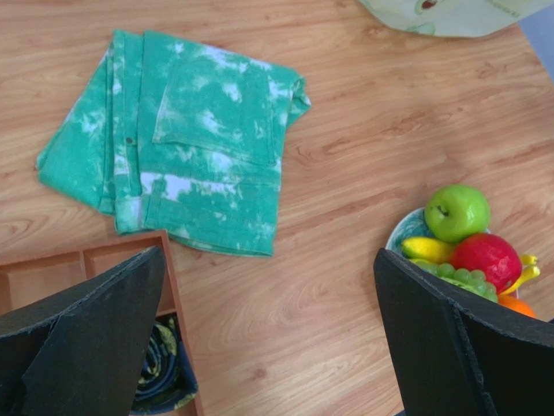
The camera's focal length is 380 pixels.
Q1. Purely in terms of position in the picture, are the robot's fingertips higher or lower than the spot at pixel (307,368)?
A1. Higher

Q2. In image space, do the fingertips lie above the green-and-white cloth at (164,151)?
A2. No

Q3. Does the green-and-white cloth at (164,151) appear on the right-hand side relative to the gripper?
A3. No

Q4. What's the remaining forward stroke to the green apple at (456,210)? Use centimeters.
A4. 22.6 cm

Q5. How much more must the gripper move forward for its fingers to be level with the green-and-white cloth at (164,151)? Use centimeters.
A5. 27.0 cm

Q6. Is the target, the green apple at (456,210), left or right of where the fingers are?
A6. Right

